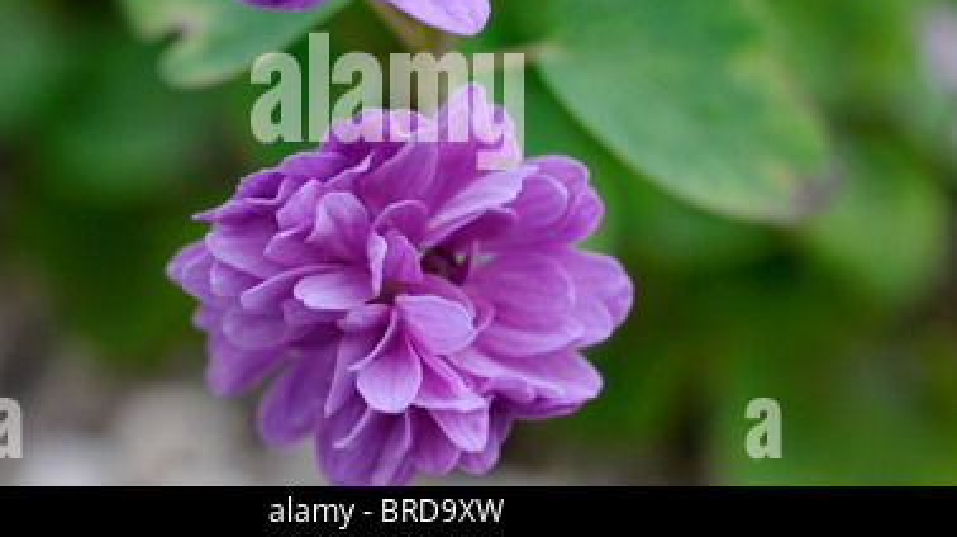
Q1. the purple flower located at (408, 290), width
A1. 20 mm.

